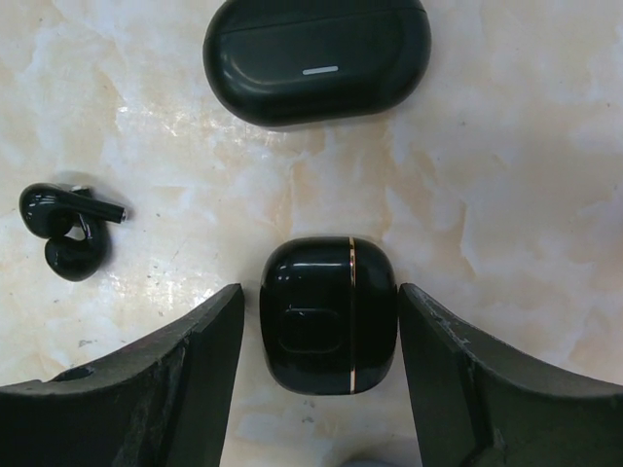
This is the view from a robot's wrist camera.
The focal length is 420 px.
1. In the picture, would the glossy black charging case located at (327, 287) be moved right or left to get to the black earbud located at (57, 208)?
left
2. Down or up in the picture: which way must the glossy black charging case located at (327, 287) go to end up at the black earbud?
up
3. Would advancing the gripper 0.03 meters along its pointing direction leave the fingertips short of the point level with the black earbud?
no
